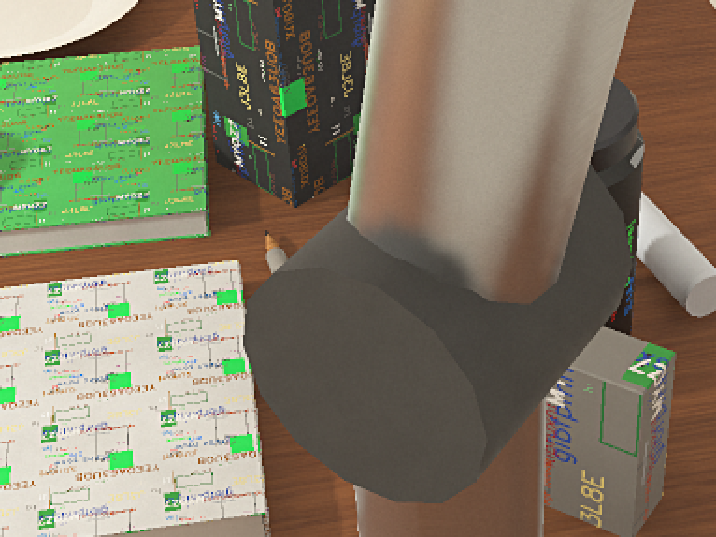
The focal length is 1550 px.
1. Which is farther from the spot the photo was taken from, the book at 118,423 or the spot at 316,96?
the spot at 316,96
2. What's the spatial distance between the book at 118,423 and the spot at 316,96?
224mm
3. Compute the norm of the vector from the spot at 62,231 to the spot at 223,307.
121mm
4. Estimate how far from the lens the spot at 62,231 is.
833mm
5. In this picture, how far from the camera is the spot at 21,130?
903mm
